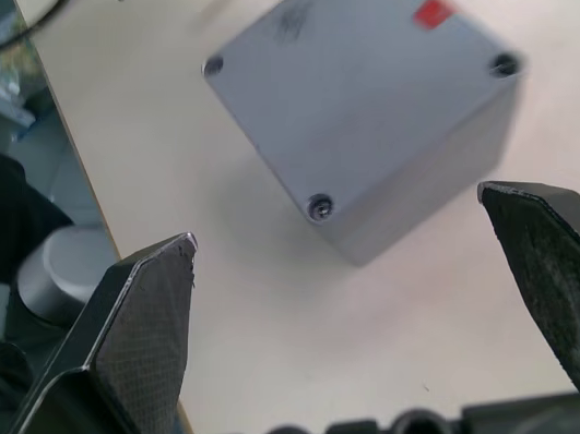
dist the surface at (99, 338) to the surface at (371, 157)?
Roughly 0.084 m.
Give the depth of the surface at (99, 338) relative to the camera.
The surface at (99, 338) sits about 0.066 m away.
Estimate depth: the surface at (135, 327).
Somewhere near 0.073 m.
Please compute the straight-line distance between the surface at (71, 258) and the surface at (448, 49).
Best guess: 0.367 m.
